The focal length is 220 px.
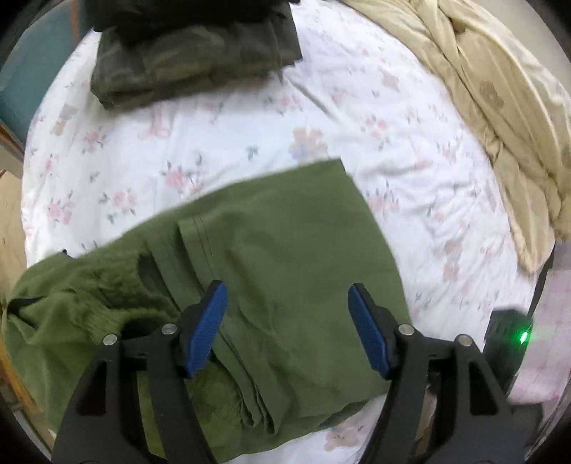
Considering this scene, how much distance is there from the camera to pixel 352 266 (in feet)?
0.597

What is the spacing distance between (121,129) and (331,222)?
268mm

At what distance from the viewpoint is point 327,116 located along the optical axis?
0.245 m

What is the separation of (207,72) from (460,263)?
15.81 inches

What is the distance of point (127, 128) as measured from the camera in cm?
19.4

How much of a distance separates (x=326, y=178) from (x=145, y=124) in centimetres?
21.9

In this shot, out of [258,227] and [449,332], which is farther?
[449,332]

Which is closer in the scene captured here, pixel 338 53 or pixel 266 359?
pixel 266 359

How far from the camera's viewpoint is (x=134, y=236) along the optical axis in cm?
14.9

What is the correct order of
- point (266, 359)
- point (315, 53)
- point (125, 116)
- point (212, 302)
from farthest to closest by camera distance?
point (315, 53) → point (125, 116) → point (266, 359) → point (212, 302)

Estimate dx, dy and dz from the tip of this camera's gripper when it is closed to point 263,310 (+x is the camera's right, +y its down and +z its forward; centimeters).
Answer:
(-1.9, 2.8, 3.5)

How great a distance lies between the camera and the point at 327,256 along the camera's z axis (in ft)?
0.596

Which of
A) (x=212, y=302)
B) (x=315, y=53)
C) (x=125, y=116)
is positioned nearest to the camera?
(x=212, y=302)

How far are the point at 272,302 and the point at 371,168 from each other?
0.600ft

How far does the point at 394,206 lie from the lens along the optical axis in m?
0.230

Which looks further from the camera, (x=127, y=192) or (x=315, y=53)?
(x=315, y=53)

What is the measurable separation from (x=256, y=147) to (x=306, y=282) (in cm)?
14.6

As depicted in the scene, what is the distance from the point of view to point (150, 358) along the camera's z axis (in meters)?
0.053

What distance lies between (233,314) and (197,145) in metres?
0.172

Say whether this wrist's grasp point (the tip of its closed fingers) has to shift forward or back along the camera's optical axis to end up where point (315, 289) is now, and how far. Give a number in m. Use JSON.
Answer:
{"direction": "forward", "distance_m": 0.046}

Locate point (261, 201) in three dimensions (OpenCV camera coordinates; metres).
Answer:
(-0.020, -0.024, 0.176)

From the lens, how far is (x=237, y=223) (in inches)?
6.59

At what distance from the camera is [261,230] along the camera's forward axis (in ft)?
0.563

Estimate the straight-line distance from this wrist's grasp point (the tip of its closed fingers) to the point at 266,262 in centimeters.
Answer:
4.4

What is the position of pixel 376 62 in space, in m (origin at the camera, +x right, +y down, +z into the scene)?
(0.166, -0.313, 0.294)

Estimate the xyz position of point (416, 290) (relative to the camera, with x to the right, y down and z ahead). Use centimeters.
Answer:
(14.8, 6.8, 21.3)

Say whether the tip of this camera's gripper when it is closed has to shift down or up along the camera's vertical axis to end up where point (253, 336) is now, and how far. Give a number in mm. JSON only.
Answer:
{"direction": "down", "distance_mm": 50}
